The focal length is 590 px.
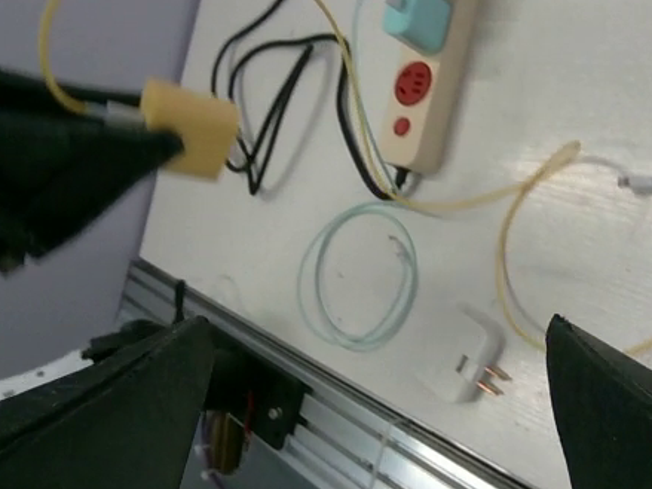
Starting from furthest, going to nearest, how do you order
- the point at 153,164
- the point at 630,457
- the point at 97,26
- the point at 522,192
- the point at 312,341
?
the point at 97,26 → the point at 312,341 → the point at 522,192 → the point at 153,164 → the point at 630,457

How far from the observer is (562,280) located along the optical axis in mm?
382

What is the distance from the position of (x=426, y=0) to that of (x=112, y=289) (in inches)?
23.62

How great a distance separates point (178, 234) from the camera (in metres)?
0.77

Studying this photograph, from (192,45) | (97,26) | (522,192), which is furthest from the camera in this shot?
(192,45)

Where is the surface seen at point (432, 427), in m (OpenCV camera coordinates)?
(0.083, 0.142, 0.442)

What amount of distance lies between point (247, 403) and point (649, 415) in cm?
54.6

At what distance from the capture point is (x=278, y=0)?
26.51 inches

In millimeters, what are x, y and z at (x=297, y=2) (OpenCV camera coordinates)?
(-30, -263, 649)

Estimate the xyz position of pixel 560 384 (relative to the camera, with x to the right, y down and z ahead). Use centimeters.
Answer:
(5.4, 3.2, 12.9)

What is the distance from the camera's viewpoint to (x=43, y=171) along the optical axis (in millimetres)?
275

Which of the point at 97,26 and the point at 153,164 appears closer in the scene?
the point at 153,164

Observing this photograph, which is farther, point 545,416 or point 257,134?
point 257,134

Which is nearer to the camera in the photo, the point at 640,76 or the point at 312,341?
the point at 640,76

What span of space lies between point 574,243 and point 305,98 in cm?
33.8

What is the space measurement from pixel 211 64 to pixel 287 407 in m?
0.45

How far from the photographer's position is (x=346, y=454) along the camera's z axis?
50.3cm

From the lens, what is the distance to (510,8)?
1.458ft

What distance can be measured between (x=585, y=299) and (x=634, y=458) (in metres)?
0.31

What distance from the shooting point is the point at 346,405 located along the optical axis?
51.1cm

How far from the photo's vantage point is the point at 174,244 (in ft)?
2.53

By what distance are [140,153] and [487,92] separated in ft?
0.91

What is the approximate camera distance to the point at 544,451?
37.4 cm
